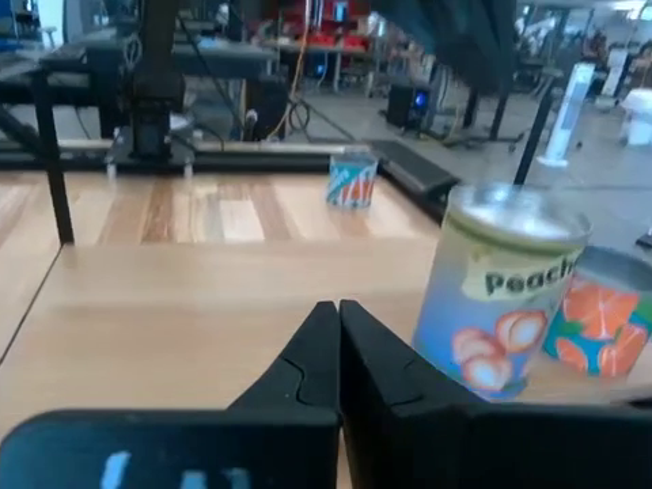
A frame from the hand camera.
What's the as-the-crow-flies distance from the surface at <390, 170> to the surface at <505, 146> in cm? Leave out the unit.
373
Estimate the extra distance from the camera to the surface at <505, 146> compared with the surface at <390, 170>. In cm, please. Leave out the unit.
334
Can you tell how far the surface at <333, 397> is from the camera in cm? Leave out the unit.
6
How far is the surface at <333, 397> located from the surface at <580, 173> in cm? Leave out the unit.
425
What is the distance between the camera and the surface at <363, 243> in cm? Leave out the unit.
41
Distance from camera: which is greater, the surface at <580, 173> or the surface at <258, 333>?
surface at <580, 173>
Camera-to-surface at <580, 391> range in cm? Leave out the unit.
27
